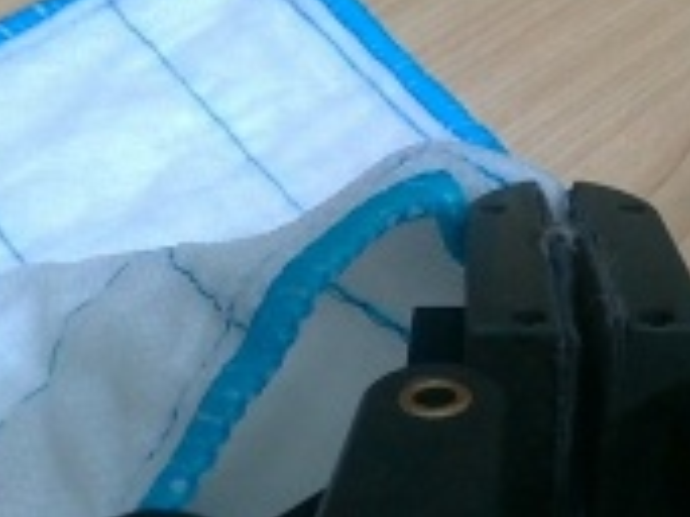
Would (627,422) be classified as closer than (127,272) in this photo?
Yes

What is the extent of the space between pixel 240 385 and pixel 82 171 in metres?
0.064

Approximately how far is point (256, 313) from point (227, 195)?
1.47 inches

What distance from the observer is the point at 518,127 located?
7.63 inches

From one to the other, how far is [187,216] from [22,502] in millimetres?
61

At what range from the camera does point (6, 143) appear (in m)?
0.188

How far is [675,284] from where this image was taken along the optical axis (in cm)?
8.2

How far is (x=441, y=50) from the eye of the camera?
0.674 feet

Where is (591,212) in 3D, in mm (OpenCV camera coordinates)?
(29, -5, 100)

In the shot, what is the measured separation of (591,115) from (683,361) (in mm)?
132

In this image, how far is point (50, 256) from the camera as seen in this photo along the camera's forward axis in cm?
17.3

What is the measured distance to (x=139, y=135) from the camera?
187mm

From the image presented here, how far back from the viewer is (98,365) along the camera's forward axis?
0.152 meters

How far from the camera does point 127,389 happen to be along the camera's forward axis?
14.9 cm

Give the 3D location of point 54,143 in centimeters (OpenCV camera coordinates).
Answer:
(-5.8, -2.4, 18.7)

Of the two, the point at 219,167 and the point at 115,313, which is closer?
the point at 115,313

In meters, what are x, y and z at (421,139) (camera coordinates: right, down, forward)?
(0.017, -0.026, 0.188)

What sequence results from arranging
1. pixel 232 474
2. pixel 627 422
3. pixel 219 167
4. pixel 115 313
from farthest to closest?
pixel 219 167, pixel 115 313, pixel 232 474, pixel 627 422

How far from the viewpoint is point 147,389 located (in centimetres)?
14.8

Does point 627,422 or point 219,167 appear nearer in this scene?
point 627,422

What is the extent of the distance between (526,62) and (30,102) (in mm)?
110

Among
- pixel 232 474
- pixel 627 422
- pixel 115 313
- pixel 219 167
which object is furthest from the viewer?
pixel 219 167

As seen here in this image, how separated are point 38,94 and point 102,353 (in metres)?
0.069
